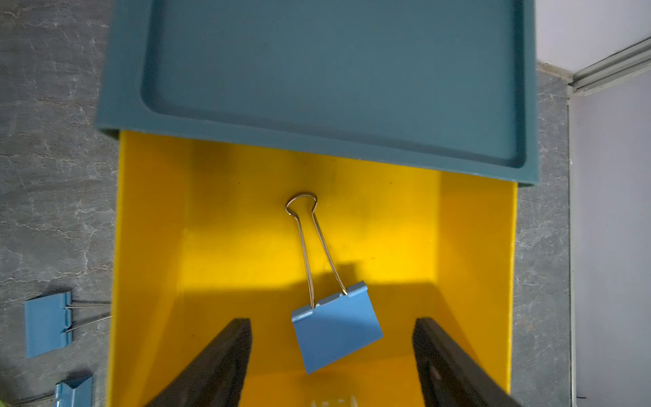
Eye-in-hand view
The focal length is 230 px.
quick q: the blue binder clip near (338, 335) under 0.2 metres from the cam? yep
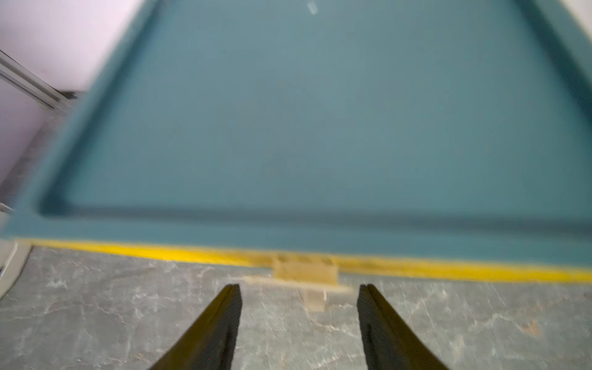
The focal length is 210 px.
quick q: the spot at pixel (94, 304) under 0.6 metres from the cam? yep
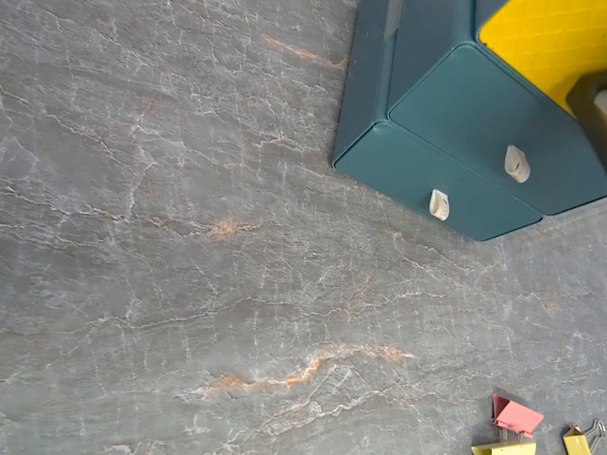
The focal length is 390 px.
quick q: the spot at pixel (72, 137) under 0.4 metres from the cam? yep
